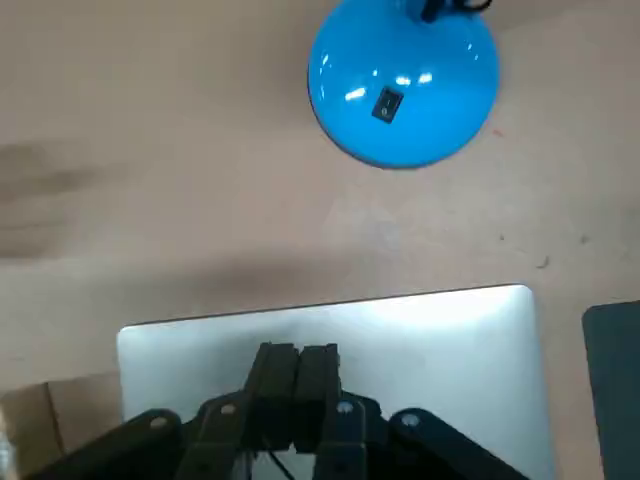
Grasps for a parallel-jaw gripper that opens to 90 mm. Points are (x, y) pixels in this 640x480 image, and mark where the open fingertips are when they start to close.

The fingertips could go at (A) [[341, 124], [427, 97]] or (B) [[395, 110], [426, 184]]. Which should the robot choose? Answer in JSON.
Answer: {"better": "A", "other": "finger_hits_object"}

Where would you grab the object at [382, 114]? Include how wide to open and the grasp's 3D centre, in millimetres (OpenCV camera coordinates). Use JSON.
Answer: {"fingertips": [[360, 101], [408, 123]], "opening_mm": 38, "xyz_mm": [43, -93, 273]}

